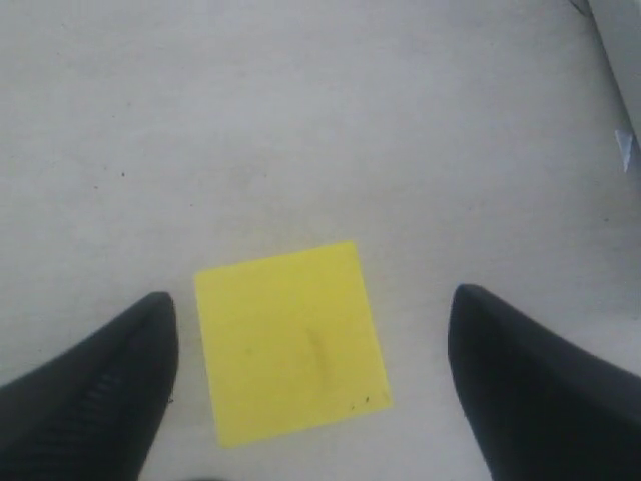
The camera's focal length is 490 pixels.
[request] Need depth of the cube @ x=291, y=342 from the camera. Give it in inches. Just the number.
[reply] 6.5
[request] For the spot at x=553, y=98 and the spot at x=131, y=417, whose distance to the camera is larger?
[reply] spot at x=553, y=98
[request] I need to know which of the spot at x=116, y=260 and the spot at x=200, y=26 is farther from the camera.
[reply] spot at x=200, y=26
[request] Tell me the distance from the viewpoint to the spot at x=110, y=28. Give it in inches. Just the number.
[reply] 10.5
[request] Could you check if the spot at x=109, y=402 is closer to the camera than 6.7 inches? Write 1 for yes and 0 for no.
[reply] 1
[request] Is the spot at x=262, y=148 nearer than 20 inches to the camera or not? Write 1 for yes and 0 for no.
[reply] 1
